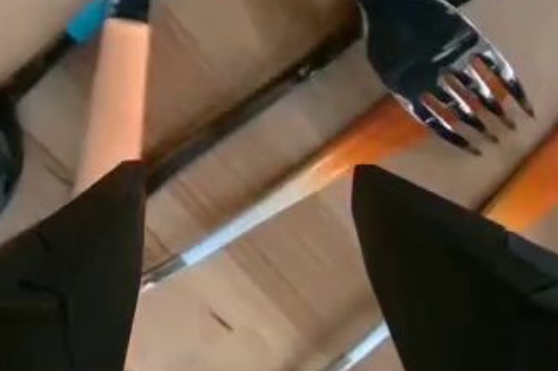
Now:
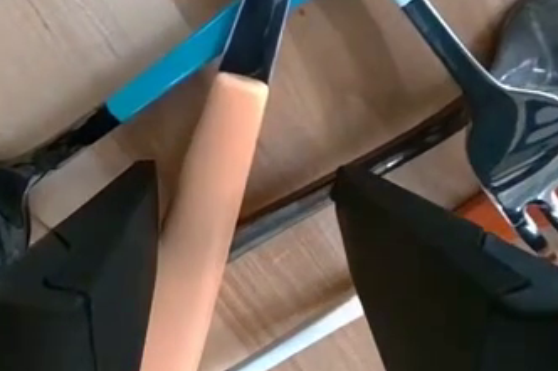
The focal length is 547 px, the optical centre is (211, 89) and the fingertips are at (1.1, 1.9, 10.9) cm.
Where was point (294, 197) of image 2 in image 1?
[242, 105]
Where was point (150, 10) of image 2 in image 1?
out of view
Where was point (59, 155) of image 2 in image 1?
[36, 73]
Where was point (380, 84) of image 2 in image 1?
out of view
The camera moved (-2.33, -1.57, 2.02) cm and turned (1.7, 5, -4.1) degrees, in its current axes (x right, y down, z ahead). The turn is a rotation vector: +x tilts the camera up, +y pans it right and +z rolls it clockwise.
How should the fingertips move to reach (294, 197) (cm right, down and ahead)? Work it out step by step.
Match in image 1: (242, 105)
Lens distortion: small
Corrected for the turn = (242, 105) rotated by (-1.7, -5, 4.1) degrees = (192, 122)
Disparity in x = 192 - 294 = -102 px
Pixels from centre = 192 - 211 = -19 px
Depth = (focal length · move right - pixels from centre · move ahead) / disparity = (547 · (-2.33) - (-19) · 2.02) / (-102) = (-1274.51 - (-38.38)) / (-102) = -1236.13 / (-102) = 12.1 cm
Right of the camera = (x - centre x) · depth / focal length = (294 - 211) · 12.1 / 547 = 1.8 cm
Down from the camera = (y - centre y) · depth / focal length = (197 - 89) · 12.1 / 547 = 2.4 cm
Offset = (right, down, depth) - fingertips = (1.8, 2.4, 12.1) - (1.1, 1.9, 10.9) = (0.7, 0.5, 1.2) cm
Would the fingertips close on that exact spot? maybe
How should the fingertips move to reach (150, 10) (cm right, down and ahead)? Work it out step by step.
Match in image 1: out of view, so can't triangulate
Depth ≈ 10.2 cm
Right of the camera = (x - centre x) · depth / focal length = (150 - 211) · 10.2 / 547 = -1.1 cm
Down from the camera = (y - centre y) · depth / focal length = (10 - 89) · 10.2 / 547 = -1.5 cm
Offset = (right, down, depth) - fingertips = (-1.1, -1.5, 10.2) - (1.1, 1.9, 10.9) = (-2.2, -3.4, -0.7) cm
Would the fingertips close on that exact spot? no
